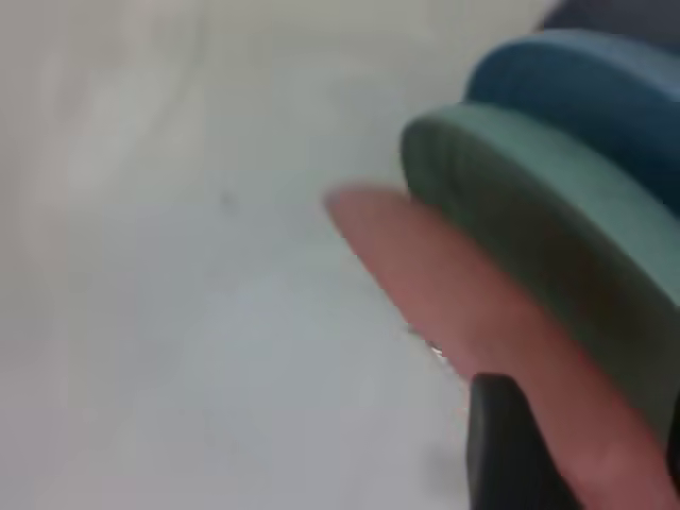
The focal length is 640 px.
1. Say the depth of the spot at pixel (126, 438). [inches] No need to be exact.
I'd say 15 inches.
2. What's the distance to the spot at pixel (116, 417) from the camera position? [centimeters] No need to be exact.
Somewhere near 39 centimeters.
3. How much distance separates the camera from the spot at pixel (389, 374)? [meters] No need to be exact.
Depth: 0.37 meters.
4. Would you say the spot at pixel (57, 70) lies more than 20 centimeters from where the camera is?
Yes
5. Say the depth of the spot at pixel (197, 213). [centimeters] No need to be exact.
I'd say 40 centimeters.
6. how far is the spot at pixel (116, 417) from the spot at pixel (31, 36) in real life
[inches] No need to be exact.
Looks like 10 inches.
